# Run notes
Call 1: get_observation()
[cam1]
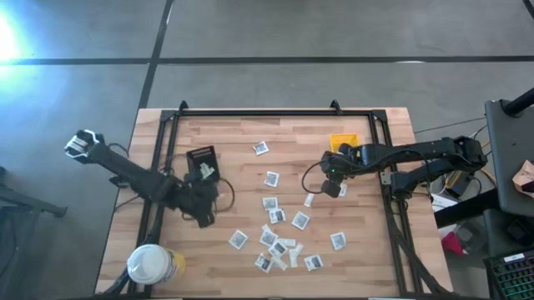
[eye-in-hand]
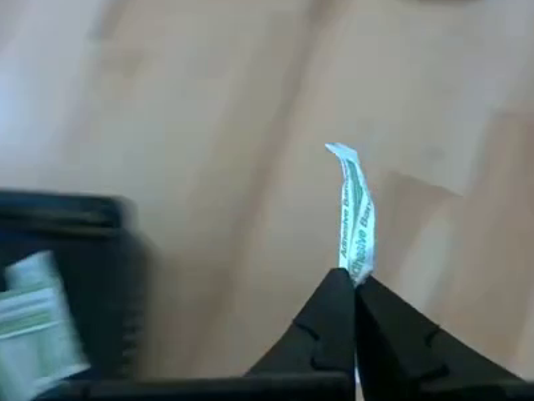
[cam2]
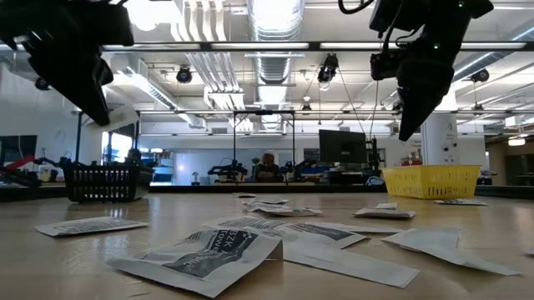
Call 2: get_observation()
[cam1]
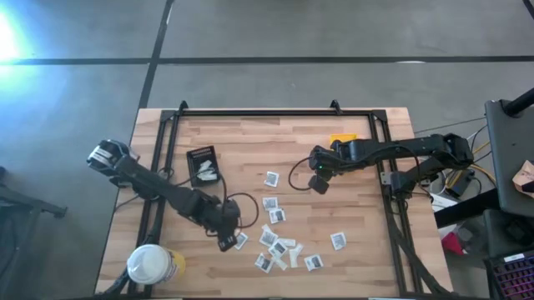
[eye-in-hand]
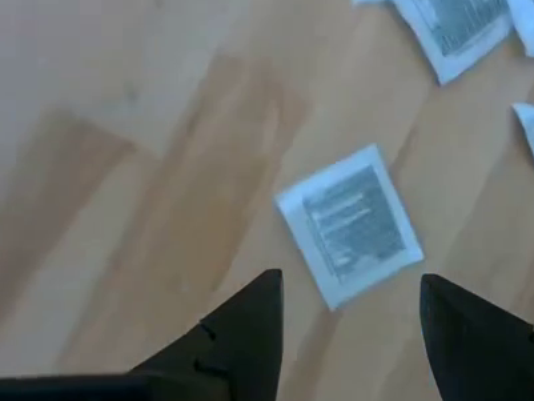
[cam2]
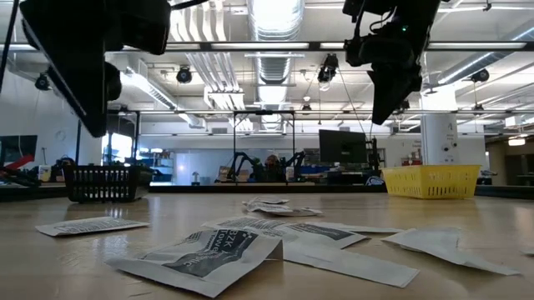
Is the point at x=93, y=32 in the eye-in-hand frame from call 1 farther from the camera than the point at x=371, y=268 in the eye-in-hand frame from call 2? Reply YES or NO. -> YES.
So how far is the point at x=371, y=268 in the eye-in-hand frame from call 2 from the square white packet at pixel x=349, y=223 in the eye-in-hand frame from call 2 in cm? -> 2.3
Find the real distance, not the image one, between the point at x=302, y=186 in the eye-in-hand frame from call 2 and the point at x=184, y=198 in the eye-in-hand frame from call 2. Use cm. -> 4.8
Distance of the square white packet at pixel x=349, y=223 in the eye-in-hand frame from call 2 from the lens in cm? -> 18.5
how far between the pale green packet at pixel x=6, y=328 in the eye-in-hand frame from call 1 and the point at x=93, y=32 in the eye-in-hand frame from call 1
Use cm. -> 16.1
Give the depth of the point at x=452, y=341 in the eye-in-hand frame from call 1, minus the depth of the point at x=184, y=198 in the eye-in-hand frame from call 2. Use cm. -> -10.9
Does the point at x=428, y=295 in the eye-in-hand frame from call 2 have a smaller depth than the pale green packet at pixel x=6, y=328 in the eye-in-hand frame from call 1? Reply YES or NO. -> YES.
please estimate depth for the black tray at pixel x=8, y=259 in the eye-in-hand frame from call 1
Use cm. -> 23.0
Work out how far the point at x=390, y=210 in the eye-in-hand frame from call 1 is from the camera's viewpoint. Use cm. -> 20.6
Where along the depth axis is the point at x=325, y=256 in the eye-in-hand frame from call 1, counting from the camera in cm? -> 20.7
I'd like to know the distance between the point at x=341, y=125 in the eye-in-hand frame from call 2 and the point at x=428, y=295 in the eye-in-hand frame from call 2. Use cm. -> 10.3
